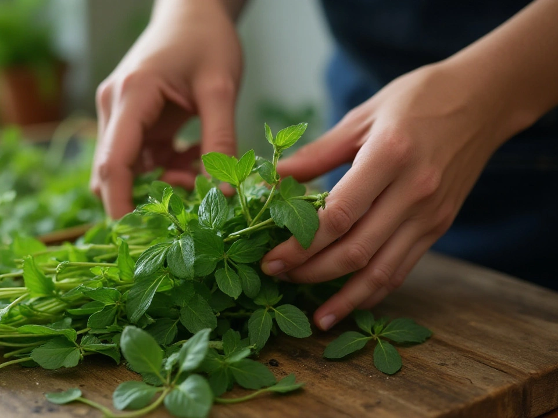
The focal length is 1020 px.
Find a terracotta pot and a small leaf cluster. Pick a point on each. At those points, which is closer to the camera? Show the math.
Terracotta pot: at (27, 96), depth ≈ 167.1 cm
Small leaf cluster: at (380, 336), depth ≈ 66.0 cm
Comparison: 66.0 < 167.1
Answer: small leaf cluster
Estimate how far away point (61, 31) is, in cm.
185.5
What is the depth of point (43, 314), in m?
0.661
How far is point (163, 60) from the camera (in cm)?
78.2
